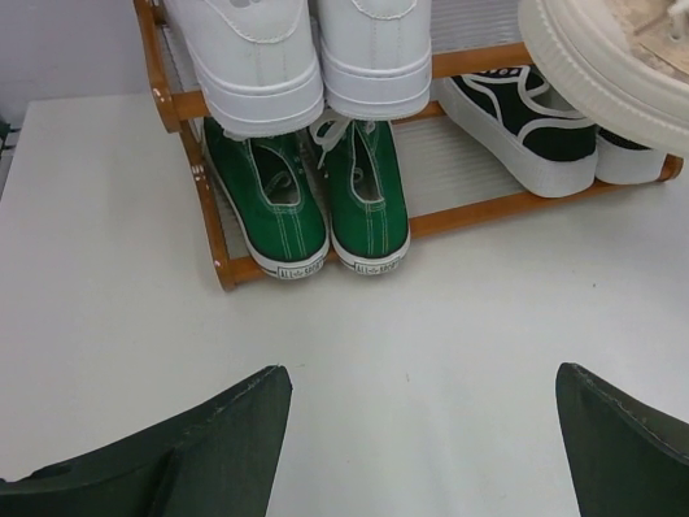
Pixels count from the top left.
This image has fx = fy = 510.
To place the white sneaker near x=375, y=39 at the black-and-white sneaker near x=626, y=161, the robot would have to move it horizontally to the right in the image.
Taking the black-and-white sneaker near x=626, y=161 as reference, the shoe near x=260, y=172 appears on the left side in the photo.
Judged by distance to the camera, the black-and-white sneaker near x=626, y=161 versus the white sneaker near x=375, y=39 is farther.
